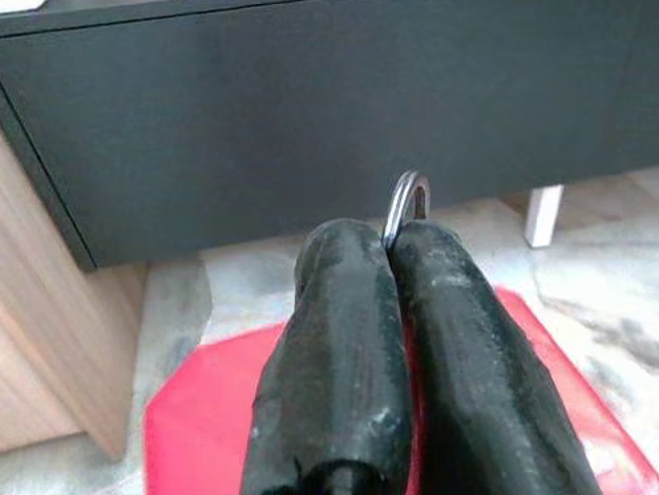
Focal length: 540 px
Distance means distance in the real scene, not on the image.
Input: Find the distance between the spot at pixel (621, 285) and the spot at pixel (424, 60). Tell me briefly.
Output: Approximately 587 mm.
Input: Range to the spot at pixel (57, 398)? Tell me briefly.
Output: About 676 mm.
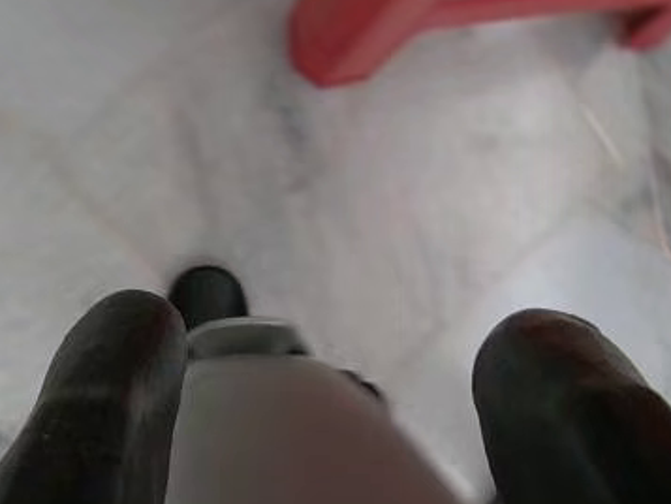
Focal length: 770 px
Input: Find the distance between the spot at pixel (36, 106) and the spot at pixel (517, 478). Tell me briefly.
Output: Approximately 576 mm.
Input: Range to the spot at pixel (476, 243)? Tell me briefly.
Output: About 664 mm.
